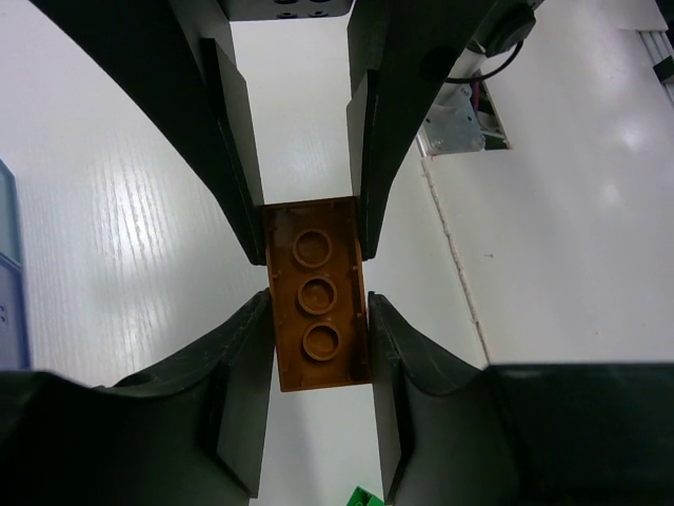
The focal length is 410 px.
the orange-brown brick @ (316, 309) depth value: 143 mm
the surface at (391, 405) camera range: 87 mm
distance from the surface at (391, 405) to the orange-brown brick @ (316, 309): 61 mm
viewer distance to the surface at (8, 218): 285 mm
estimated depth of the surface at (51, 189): 314 mm
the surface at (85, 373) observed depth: 289 mm
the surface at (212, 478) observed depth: 73 mm
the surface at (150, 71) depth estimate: 79 mm
